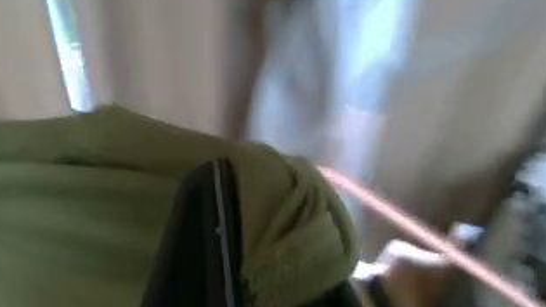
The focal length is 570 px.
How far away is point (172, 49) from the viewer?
0.838 m

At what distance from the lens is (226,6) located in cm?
78.1

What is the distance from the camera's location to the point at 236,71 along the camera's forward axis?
86.2 cm

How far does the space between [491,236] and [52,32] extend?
30.56 inches

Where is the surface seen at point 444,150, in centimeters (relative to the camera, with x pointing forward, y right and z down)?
(114.5, 32.1, -0.4)

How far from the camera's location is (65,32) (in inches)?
28.09

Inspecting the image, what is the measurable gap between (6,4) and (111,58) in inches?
5.87

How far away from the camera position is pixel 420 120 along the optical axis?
42.10 inches

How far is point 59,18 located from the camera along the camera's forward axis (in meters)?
0.699

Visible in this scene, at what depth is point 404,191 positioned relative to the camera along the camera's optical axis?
120.7 centimetres

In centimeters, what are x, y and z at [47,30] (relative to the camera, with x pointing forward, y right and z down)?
(70.6, -28.8, -15.8)

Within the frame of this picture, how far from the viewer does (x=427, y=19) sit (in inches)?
36.14

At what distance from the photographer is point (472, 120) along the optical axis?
1.109m

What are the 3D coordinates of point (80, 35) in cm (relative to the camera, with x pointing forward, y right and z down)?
(72.4, -25.0, -15.4)
